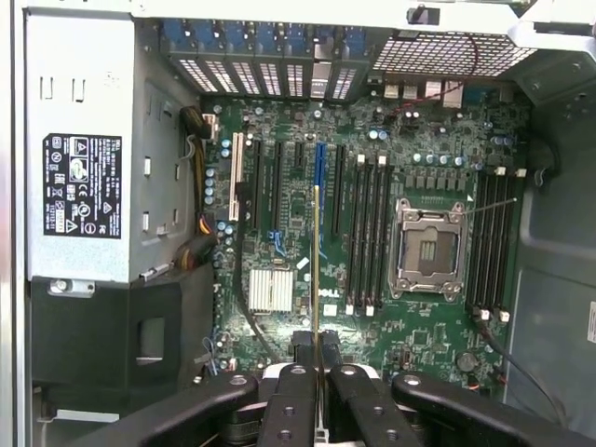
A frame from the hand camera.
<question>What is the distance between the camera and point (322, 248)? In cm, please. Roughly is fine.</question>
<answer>About 38 centimetres</answer>
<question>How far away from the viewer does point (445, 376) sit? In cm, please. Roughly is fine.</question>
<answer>About 38 centimetres</answer>
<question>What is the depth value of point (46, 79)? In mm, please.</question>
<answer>About 222 millimetres</answer>
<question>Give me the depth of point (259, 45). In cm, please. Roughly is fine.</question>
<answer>About 25 centimetres</answer>
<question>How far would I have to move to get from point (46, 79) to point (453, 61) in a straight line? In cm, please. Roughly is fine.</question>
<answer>About 29 centimetres</answer>
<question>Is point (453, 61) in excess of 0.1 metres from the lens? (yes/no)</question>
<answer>Yes</answer>
